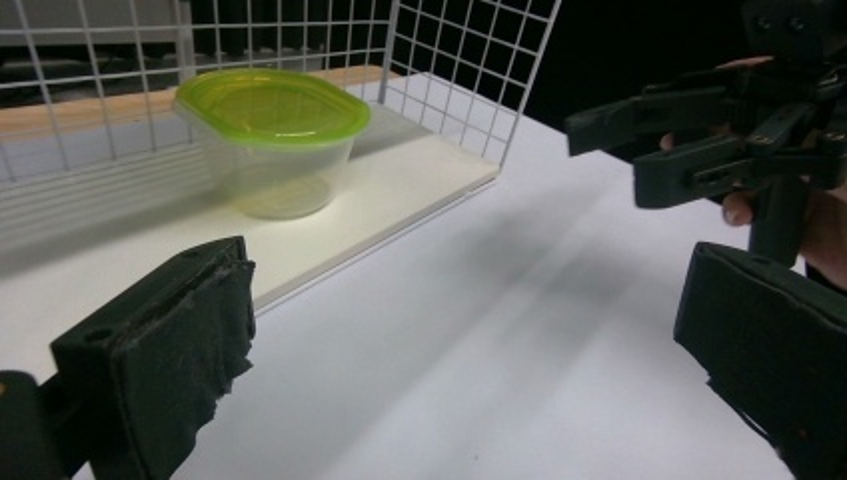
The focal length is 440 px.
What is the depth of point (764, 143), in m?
0.174
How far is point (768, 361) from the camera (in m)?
0.071
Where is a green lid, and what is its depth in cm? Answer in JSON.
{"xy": [272, 141], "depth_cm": 22.2}
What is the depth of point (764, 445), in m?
0.232
